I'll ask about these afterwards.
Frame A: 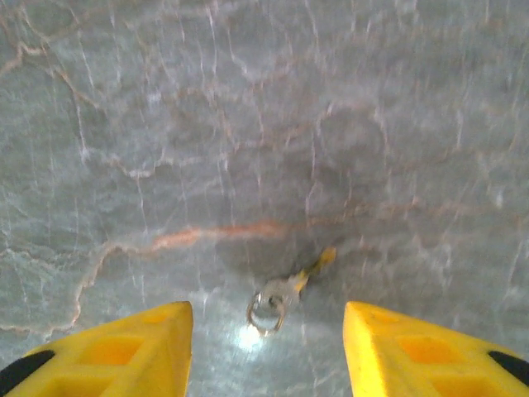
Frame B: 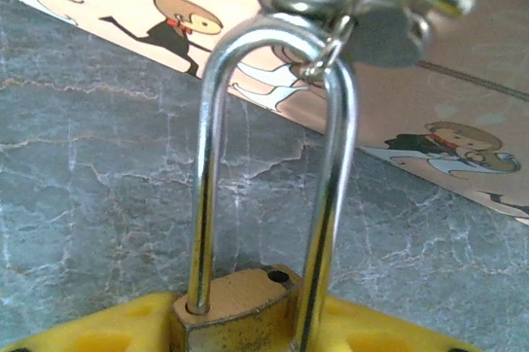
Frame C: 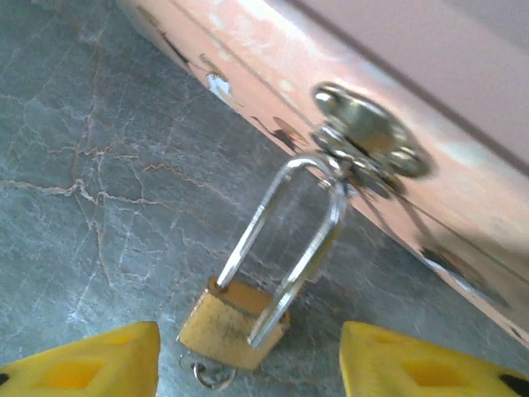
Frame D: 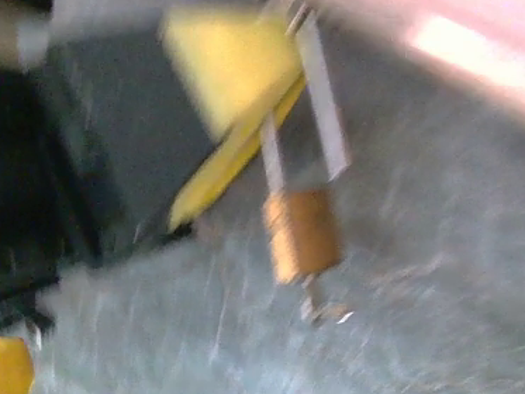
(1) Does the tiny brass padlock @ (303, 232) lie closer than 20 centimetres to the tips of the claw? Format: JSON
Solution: {"result": true}
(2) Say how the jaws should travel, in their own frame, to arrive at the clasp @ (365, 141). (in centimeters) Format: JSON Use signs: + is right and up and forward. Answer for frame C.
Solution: {"right_cm": 2.0, "up_cm": 5.7, "forward_cm": -0.9}
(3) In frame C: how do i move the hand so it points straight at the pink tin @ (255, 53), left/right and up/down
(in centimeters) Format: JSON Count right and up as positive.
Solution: {"right_cm": 0.1, "up_cm": 7.0}
